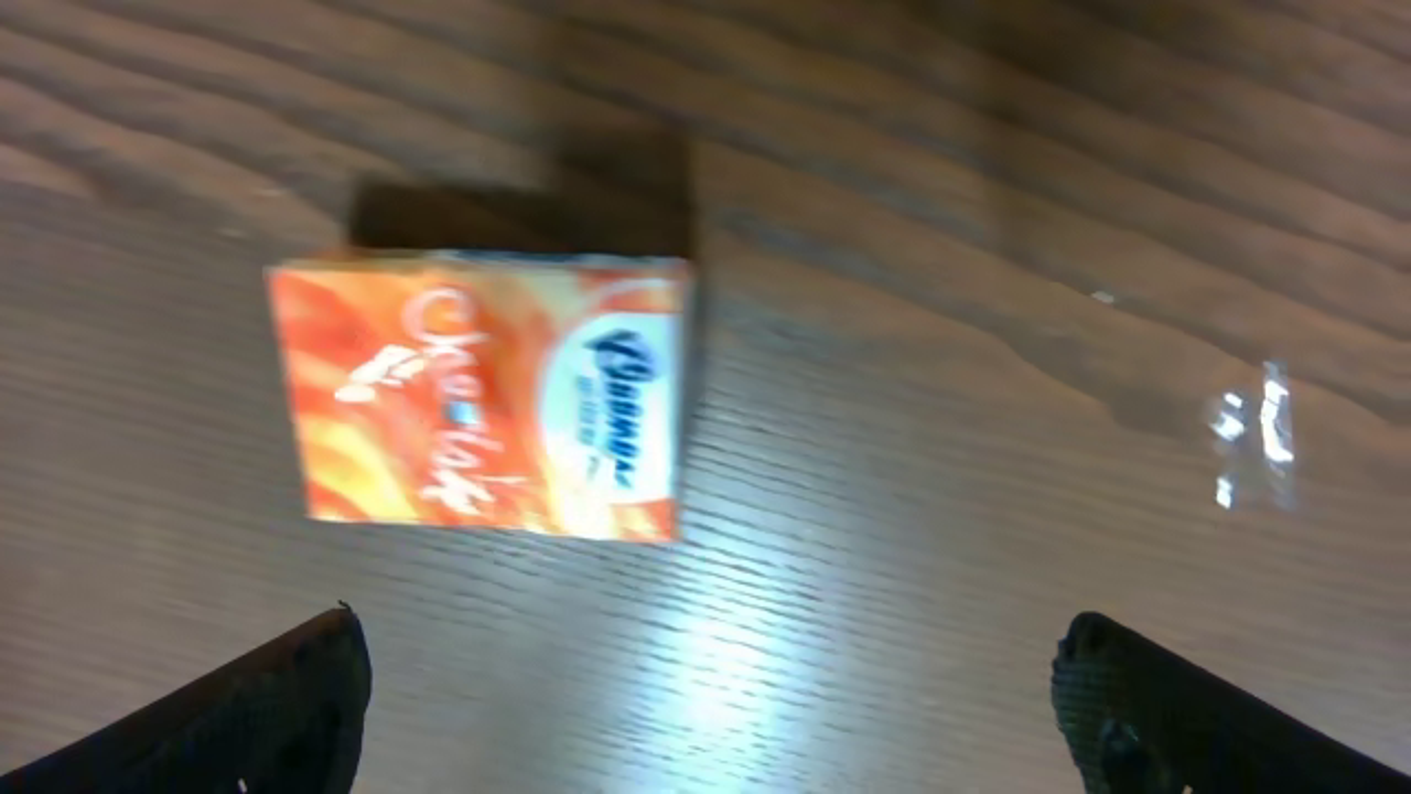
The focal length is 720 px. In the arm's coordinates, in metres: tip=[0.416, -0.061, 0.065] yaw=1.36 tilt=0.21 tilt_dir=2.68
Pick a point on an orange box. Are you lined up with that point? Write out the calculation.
Orange box: pixel (481, 398)
Spot straight below the gripper: (691, 460)
Error right in the image ≈ -0.039 m
Error up in the image ≈ 0.022 m
Image right, in the arm's axes = (cos(yaw), sin(yaw)) = (cos(1.36), sin(1.36)) = (0.209, 0.978)
Image up, in the arm's axes = (-sin(yaw), cos(yaw)) = (-0.978, 0.209)
Move = error right × image right + error up × image up = -0.039 × (0.209, 0.978) + 0.022 × (-0.978, 0.209) = (-0.030, -0.034) m
New position = tip + move = (0.416, -0.061) + (-0.030, -0.034) = (0.386, -0.095) m
Length of the move = √((-0.030)² + (-0.034)²) = 0.045 m
Lined up (within 0.02 m)? 0.045 ≥ 0.02, so no
